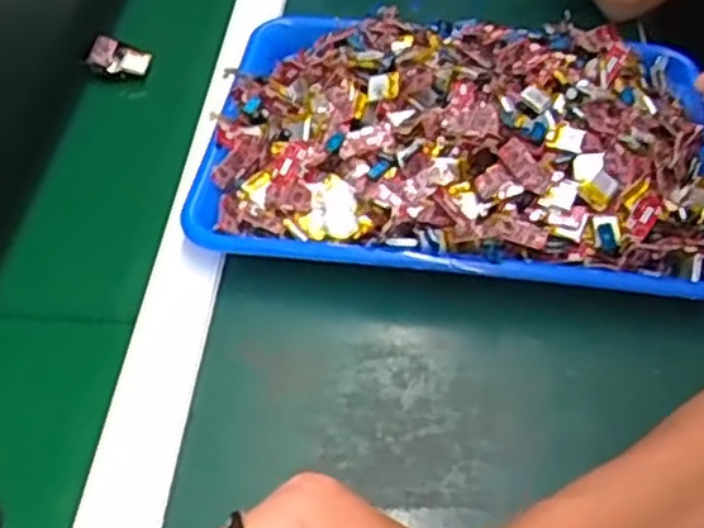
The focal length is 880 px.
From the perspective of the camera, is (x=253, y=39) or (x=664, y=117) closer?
(x=664, y=117)

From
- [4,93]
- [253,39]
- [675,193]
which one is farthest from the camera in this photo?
[4,93]

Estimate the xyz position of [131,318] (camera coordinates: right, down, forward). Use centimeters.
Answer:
(-12.8, 3.2, 51.6)

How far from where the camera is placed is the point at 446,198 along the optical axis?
1.639ft

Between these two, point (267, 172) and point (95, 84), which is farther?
point (95, 84)

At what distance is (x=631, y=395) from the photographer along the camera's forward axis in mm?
470

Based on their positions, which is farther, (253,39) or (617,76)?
(253,39)

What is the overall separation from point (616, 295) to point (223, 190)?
247 millimetres

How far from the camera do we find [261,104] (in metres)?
0.57

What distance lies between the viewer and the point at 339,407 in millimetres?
468

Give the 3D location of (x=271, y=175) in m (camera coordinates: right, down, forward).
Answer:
(-0.049, -0.054, 0.536)

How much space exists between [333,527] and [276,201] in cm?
24.8

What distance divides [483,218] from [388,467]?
0.510 ft

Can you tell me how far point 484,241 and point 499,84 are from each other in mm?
129

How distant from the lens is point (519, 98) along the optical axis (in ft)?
1.81

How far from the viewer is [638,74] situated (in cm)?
58.1

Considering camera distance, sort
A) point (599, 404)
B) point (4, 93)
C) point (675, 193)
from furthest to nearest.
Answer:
point (4, 93) → point (675, 193) → point (599, 404)

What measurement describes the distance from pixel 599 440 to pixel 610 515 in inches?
3.89

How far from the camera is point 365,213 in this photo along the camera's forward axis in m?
0.52

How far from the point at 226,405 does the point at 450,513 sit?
130 mm

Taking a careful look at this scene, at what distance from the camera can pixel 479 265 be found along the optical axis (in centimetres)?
49.7

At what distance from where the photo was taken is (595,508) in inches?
14.04

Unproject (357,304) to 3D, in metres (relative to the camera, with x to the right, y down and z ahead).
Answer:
(0.003, 0.024, 0.519)
